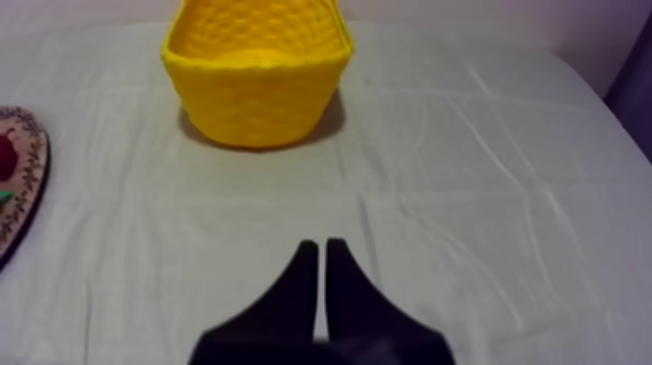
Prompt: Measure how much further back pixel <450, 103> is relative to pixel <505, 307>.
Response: 184 mm

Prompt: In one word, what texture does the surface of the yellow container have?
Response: woven

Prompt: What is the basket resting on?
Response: a cloth-covered table

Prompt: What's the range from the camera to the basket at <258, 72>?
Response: 292 mm

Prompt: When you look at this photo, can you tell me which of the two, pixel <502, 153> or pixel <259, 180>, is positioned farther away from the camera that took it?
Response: Pixel <502, 153>

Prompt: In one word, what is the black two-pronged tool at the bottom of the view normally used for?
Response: gripping

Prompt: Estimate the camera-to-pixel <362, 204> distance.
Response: 350 mm

